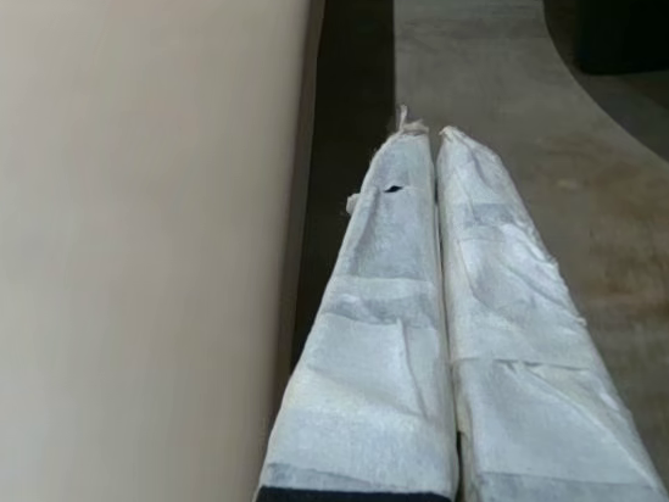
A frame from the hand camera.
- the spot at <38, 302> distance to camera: 0.391 metres
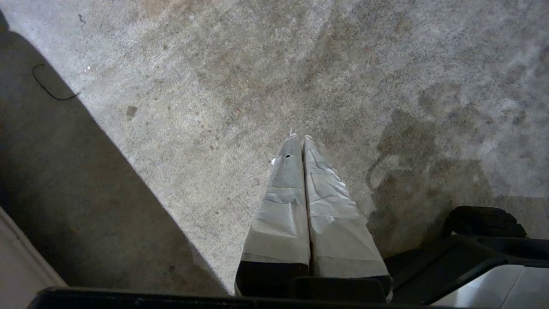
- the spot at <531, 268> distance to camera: 0.278 metres
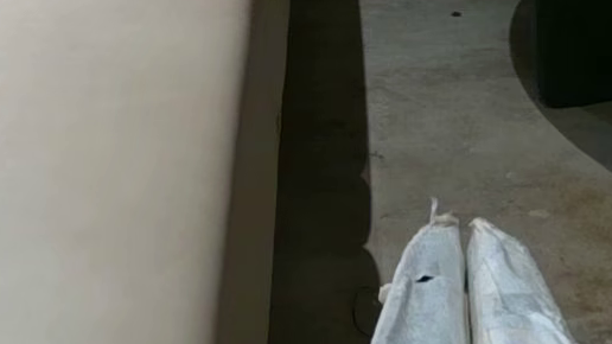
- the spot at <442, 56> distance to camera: 1.419 metres
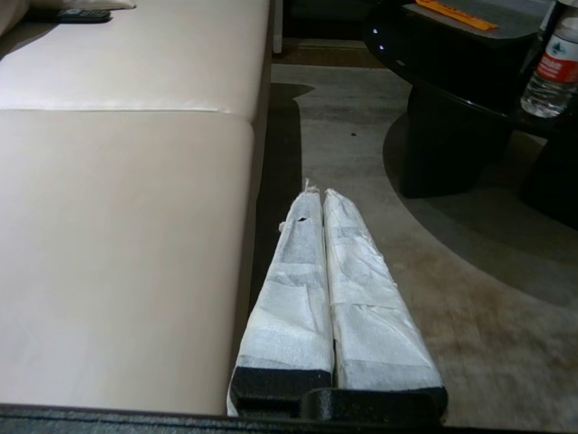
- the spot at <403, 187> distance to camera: 1.123 metres
